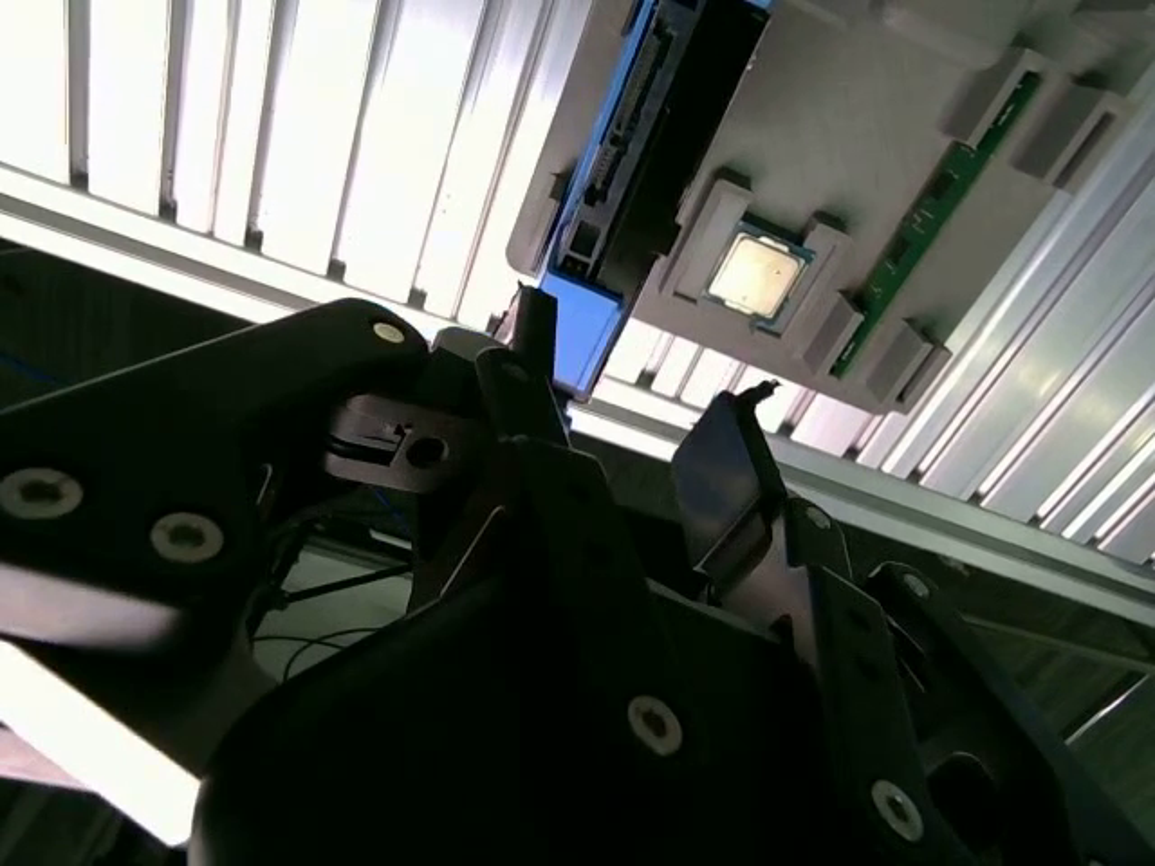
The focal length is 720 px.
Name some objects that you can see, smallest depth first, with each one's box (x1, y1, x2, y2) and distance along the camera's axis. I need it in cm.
1. black and blue component: [540, 0, 769, 399]; 15.0 cm
2. green RAM stick: [830, 72, 1041, 377]; 27.7 cm

